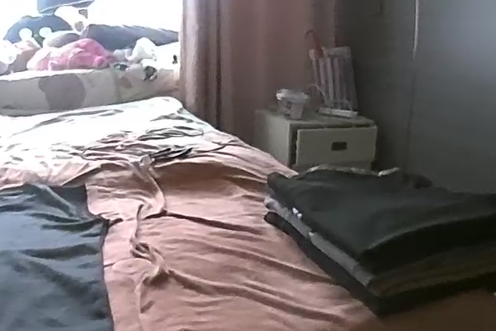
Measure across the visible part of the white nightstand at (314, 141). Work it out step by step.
True span ≈ 51.1 cm
Edges: (255, 137), (375, 146)
Span in pixels = √((375 − 255)² + (146 − 137)²) = 120 px
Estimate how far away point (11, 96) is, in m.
1.875
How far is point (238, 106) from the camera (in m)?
2.071
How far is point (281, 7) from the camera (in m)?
1.982
